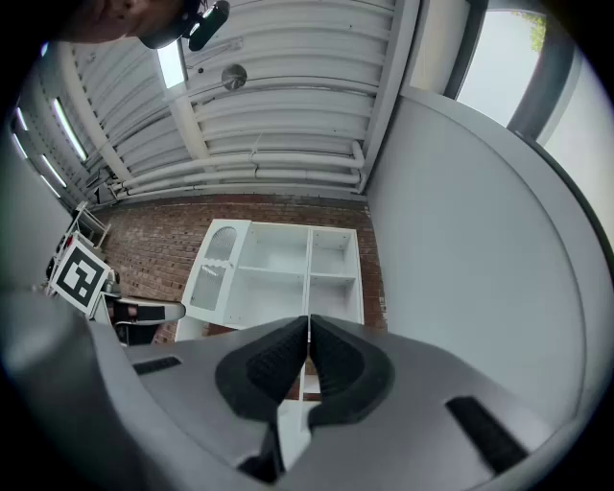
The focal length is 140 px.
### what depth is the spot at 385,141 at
107.2cm

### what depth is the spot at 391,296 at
94.9cm

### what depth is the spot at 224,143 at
129.5cm

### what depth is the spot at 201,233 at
122.7cm

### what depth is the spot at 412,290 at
74.7cm

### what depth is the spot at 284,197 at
149.8cm

